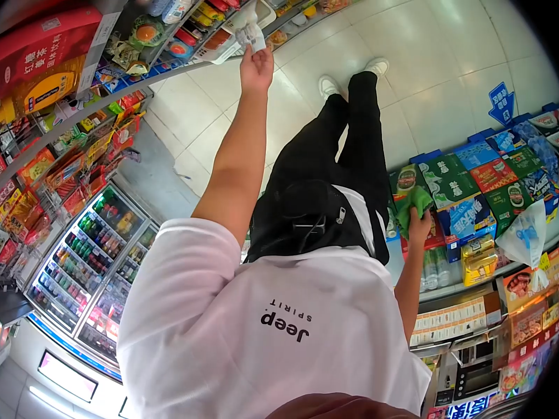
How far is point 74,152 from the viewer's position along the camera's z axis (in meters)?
0.744

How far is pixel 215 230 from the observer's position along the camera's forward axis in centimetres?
23.7

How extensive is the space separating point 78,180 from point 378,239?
1.745 meters

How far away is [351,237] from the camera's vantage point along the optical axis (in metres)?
0.367

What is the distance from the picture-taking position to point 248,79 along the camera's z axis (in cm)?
41.3

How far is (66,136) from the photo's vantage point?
2.586 feet

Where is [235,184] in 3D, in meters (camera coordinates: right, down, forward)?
(-0.061, -0.036, 0.296)

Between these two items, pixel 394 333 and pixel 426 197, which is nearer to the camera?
pixel 394 333

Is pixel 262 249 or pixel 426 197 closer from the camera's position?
pixel 262 249

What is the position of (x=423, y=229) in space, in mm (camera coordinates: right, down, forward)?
(387, 51, 477)

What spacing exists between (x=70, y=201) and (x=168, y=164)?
96.2 centimetres

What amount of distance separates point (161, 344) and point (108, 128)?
56.56 inches

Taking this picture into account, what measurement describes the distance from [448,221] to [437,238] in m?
0.135

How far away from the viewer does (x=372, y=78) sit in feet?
2.704

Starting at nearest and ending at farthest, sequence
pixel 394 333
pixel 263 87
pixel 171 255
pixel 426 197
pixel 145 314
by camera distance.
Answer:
pixel 145 314, pixel 171 255, pixel 394 333, pixel 263 87, pixel 426 197

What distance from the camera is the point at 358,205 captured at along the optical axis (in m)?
0.444

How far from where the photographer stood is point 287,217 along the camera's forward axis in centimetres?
35.7

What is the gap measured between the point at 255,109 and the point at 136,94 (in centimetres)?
130.0

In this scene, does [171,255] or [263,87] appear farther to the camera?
[263,87]

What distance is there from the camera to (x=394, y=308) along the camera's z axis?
0.267 meters

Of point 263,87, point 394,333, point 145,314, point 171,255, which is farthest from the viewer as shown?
point 263,87

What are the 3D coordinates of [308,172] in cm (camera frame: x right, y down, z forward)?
(6.8, -8.7, 49.5)

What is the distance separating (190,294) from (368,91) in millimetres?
1012
